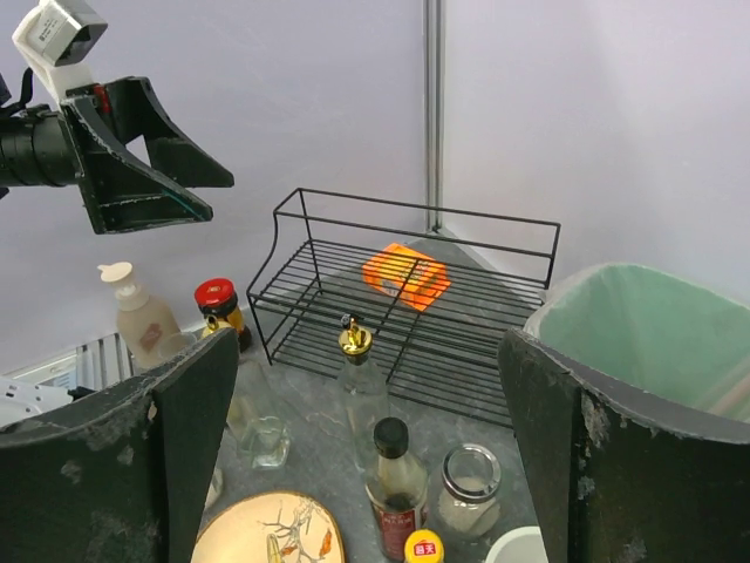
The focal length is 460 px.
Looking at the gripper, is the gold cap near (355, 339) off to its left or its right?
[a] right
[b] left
[b]
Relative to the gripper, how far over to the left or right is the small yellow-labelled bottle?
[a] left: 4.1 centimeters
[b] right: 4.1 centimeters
[b]
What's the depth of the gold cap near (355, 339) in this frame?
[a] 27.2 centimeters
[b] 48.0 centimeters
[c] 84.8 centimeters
[b]
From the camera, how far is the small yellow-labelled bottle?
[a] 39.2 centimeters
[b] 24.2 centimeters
[a]
